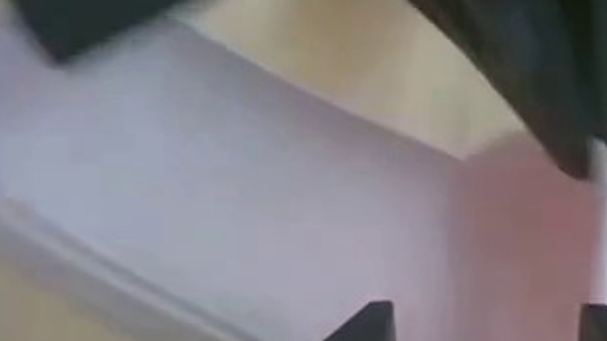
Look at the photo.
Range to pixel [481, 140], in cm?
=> about 41 cm
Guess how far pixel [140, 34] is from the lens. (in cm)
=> about 11 cm
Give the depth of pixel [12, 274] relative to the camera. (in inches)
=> about 10 in
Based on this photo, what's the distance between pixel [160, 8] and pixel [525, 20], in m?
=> about 0.07 m
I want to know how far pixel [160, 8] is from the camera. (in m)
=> about 0.10 m
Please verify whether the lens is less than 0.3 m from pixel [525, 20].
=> yes
